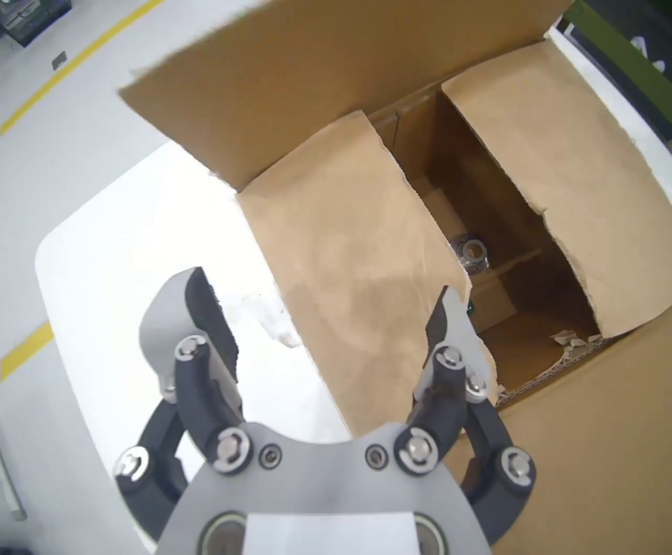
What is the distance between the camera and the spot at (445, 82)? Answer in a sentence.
Its depth is about 19.6 centimeters.
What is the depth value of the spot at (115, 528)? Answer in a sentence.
It's roughly 90.9 centimeters from the lens.
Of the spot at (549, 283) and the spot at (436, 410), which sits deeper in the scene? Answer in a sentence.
My answer is the spot at (549, 283).
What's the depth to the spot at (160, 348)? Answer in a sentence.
It's 8.2 centimeters away.
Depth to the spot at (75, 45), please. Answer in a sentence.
It's roughly 130.9 centimeters from the lens.
